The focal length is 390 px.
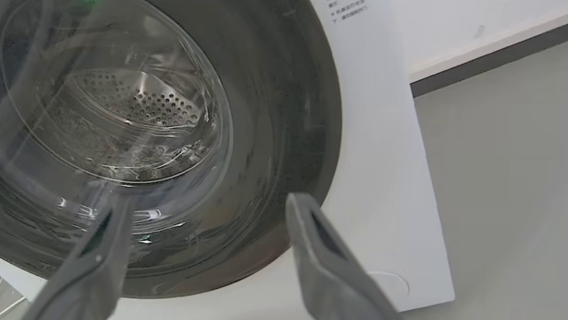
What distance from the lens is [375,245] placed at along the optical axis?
0.52 metres

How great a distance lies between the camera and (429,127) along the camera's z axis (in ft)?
3.15

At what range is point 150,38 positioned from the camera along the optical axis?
387 millimetres

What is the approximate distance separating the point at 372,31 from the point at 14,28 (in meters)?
0.34

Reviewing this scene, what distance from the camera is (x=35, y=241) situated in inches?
17.82

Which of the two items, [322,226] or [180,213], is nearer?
[322,226]

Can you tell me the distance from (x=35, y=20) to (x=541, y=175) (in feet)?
2.64

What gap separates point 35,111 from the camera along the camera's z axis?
0.42m

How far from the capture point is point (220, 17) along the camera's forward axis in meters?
0.32

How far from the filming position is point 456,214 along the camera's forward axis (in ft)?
2.47

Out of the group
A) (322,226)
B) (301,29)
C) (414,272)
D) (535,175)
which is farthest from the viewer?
(535,175)

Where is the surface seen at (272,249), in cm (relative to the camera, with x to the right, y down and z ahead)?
(-1.4, 10.3, 45.6)

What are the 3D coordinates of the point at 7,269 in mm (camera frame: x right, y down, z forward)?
(-417, 166, 516)

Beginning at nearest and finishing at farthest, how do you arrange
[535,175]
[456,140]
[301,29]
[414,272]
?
[301,29], [414,272], [535,175], [456,140]

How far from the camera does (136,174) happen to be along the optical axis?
48.4 cm

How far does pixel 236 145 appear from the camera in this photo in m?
0.41

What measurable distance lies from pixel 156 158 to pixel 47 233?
176mm

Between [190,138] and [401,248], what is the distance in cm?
30.1

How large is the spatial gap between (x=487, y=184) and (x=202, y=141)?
564 millimetres

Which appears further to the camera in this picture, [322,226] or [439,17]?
[439,17]

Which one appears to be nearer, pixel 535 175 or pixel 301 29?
pixel 301 29

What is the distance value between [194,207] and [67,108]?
0.638 feet

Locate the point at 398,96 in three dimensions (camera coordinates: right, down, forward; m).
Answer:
(0.106, -0.060, 0.406)
